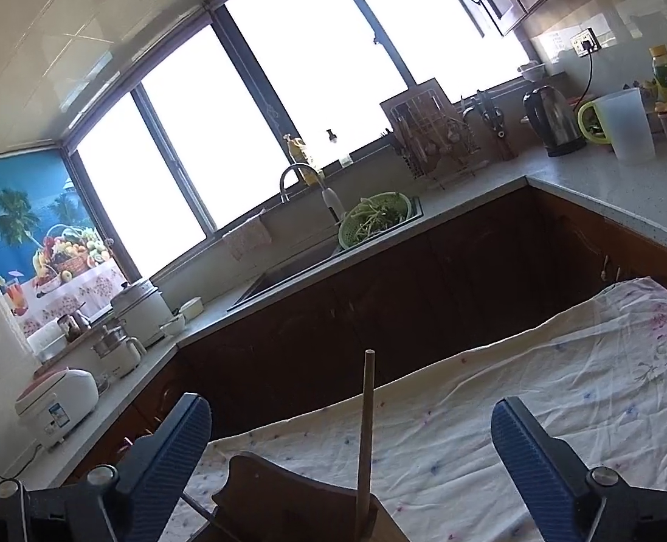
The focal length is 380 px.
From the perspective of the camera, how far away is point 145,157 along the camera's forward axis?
1996 millimetres

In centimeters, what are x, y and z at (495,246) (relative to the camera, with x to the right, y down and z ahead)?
(50.4, -8.1, 109.2)

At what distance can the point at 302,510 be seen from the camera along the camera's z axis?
20.0 centimetres

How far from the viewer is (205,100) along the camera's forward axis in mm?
1853

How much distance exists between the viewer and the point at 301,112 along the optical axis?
1.776m

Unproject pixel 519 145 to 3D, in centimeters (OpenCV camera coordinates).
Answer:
(74.1, -51.6, 131.9)

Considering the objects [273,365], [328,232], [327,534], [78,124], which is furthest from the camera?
[78,124]

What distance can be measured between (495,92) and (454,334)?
1.081 metres

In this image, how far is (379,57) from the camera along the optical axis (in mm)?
1624

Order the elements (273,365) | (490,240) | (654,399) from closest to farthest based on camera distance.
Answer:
1. (654,399)
2. (490,240)
3. (273,365)

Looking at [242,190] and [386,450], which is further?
[242,190]

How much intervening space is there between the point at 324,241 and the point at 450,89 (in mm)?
966

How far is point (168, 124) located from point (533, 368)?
7.189 feet

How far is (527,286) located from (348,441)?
0.927m

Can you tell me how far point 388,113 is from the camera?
142.1 centimetres

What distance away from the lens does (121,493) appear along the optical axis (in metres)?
0.063

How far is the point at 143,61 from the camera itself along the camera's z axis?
1.758 metres

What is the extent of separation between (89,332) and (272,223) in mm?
1084

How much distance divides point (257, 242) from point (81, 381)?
41.22 inches

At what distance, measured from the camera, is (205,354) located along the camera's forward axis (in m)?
1.419

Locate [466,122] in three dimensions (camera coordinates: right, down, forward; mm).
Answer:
(513, -589, 1326)

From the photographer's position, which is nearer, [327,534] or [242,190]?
[327,534]

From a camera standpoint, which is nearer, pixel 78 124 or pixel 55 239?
pixel 55 239
